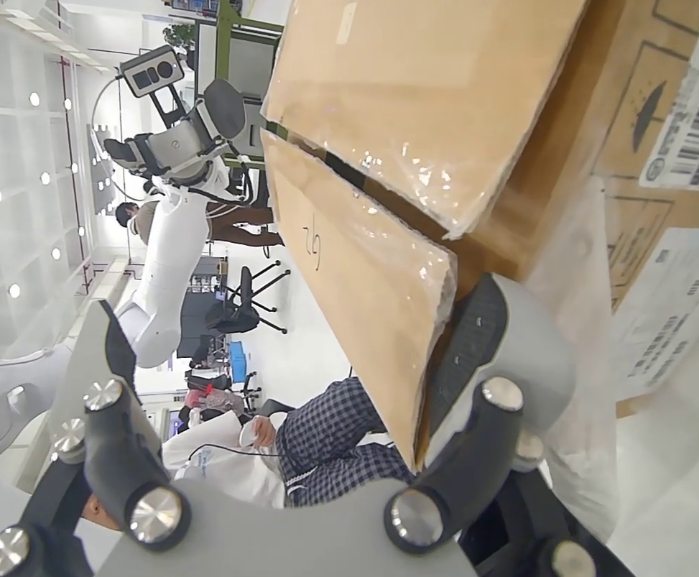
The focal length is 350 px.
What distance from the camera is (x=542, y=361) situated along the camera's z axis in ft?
0.27

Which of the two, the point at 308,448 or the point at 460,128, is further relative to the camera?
the point at 308,448

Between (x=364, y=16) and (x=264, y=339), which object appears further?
(x=264, y=339)

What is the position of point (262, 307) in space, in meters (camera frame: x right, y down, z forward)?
(-0.949, 0.214, 3.539)

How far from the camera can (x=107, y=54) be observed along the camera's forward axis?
5110mm

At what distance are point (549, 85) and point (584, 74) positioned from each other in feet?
0.04

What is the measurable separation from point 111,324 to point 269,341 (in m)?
3.83

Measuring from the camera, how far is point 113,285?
219.01 inches

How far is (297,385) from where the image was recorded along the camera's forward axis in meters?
2.82

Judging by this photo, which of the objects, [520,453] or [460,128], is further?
[460,128]

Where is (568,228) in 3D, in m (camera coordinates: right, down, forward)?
(0.061, -0.017, 0.102)

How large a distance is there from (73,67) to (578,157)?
7992mm

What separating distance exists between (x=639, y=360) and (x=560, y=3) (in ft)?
0.52

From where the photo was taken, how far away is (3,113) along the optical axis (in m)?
3.77

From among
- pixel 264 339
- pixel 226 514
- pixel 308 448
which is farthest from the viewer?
pixel 264 339

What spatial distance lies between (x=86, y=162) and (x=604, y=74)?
290.09 inches

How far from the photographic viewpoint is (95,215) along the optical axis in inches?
217.15

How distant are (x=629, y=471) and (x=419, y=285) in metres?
0.23

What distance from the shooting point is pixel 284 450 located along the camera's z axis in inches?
40.04

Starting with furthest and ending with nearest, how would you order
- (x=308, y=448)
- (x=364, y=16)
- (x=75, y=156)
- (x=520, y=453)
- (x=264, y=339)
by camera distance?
(x=75, y=156) → (x=264, y=339) → (x=308, y=448) → (x=364, y=16) → (x=520, y=453)

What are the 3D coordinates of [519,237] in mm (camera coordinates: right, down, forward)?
(48, -15, 105)

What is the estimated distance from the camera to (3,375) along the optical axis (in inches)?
15.31

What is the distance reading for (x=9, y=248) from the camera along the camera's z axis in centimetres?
399.6
